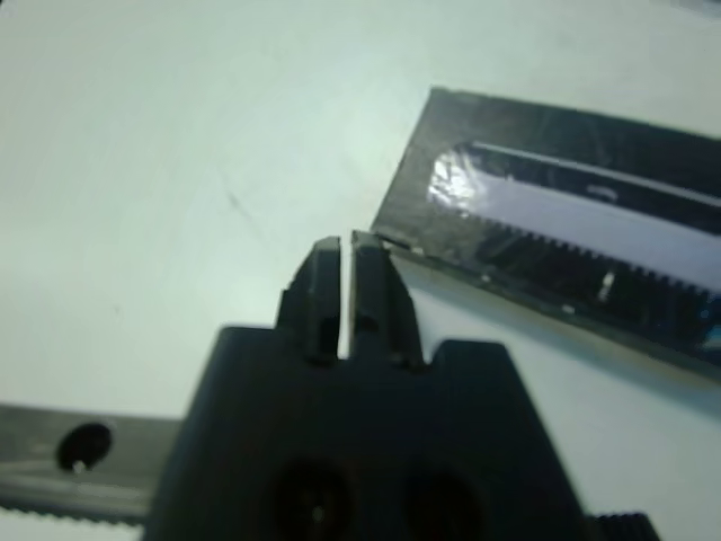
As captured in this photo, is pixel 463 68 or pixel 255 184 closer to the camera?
pixel 463 68

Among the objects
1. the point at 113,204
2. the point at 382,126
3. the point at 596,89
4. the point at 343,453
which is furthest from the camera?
the point at 113,204

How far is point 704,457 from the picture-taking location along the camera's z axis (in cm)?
8.9

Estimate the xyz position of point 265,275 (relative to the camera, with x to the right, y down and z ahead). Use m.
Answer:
(-0.036, 0.002, 0.156)

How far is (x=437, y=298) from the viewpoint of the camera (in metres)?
0.124

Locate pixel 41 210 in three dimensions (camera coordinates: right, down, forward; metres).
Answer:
(-0.219, -0.045, 0.240)

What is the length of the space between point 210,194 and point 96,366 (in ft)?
0.401

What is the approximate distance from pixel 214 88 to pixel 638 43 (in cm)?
19.2

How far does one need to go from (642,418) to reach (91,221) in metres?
0.287

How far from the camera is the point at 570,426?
10.3 centimetres

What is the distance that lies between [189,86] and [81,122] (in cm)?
10.5

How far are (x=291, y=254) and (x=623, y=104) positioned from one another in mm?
135

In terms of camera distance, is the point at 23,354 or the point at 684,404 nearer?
the point at 684,404

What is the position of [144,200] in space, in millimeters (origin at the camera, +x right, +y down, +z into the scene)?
(-116, -43, 197)

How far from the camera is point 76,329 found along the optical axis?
20.5cm

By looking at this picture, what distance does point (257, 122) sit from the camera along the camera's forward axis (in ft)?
0.563

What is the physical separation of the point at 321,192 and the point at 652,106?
0.399 feet

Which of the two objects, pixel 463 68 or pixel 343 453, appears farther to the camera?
pixel 463 68

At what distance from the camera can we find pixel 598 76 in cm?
11.4

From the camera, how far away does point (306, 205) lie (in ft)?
0.502

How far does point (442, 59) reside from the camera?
0.138m

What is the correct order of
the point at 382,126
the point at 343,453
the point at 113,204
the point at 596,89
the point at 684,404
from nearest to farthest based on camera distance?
1. the point at 343,453
2. the point at 684,404
3. the point at 596,89
4. the point at 382,126
5. the point at 113,204

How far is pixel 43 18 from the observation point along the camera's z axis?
0.957ft
